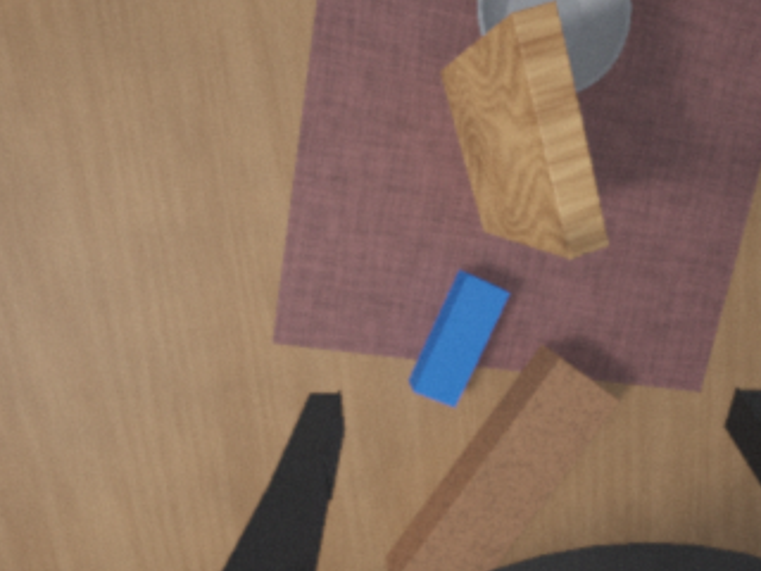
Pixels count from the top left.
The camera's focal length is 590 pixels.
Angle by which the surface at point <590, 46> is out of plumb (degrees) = 51
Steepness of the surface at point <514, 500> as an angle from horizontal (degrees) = 0
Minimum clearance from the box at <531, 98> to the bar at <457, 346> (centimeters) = 2.6
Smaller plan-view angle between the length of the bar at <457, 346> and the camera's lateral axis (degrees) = 66
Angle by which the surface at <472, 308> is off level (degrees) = 0
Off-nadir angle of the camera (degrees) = 12
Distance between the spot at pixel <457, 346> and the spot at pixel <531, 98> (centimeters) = 16.0
